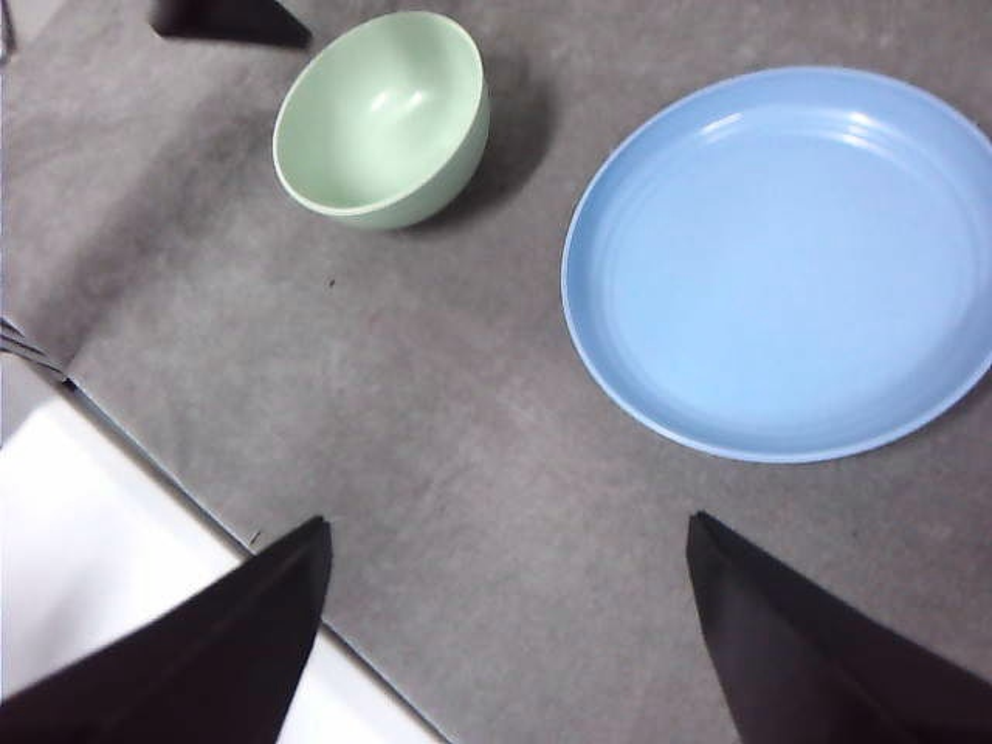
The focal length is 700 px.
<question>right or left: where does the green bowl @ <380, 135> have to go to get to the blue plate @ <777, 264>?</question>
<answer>right</answer>
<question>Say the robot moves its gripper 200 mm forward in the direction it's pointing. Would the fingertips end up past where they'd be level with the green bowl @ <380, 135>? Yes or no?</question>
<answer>no</answer>
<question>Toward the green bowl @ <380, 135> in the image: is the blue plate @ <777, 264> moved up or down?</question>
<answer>up</answer>
